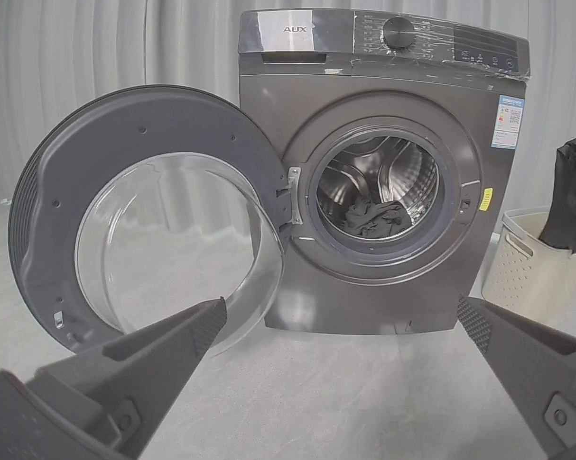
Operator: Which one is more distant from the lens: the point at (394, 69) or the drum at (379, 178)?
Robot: I'd go with the drum at (379, 178).
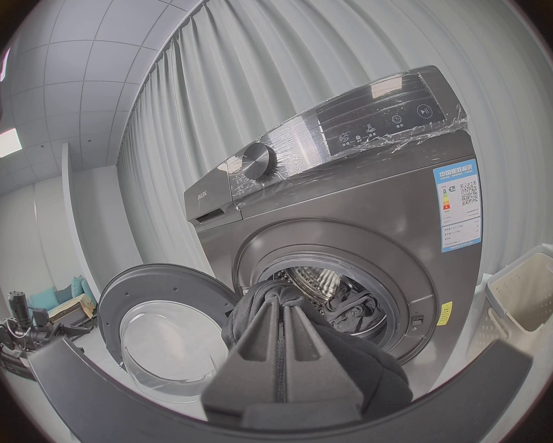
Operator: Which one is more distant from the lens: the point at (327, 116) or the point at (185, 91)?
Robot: I'd go with the point at (185, 91).
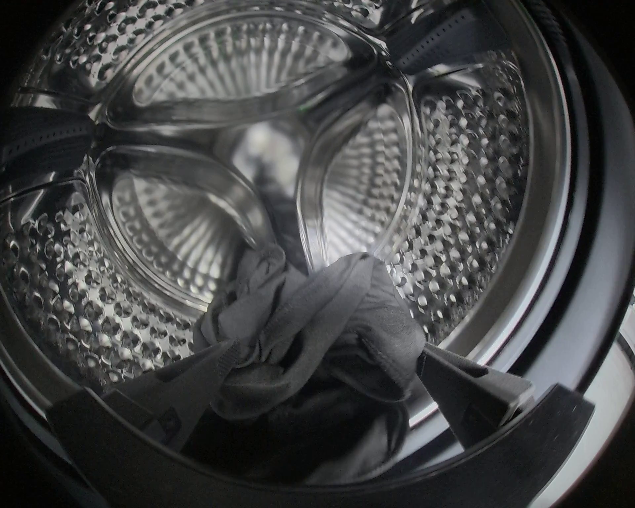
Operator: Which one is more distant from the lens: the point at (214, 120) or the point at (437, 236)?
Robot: I'd go with the point at (437, 236).
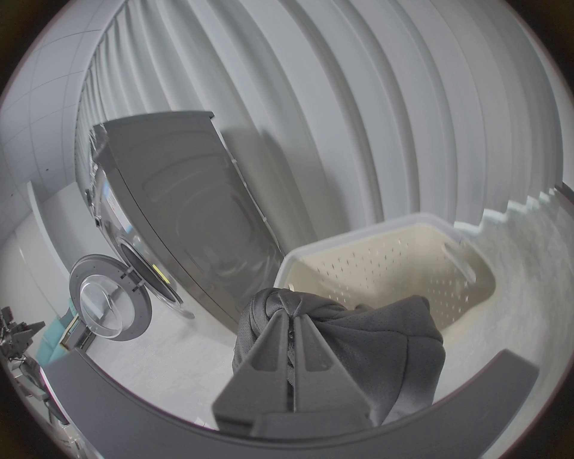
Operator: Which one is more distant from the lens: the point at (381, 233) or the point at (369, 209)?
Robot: I'd go with the point at (369, 209).
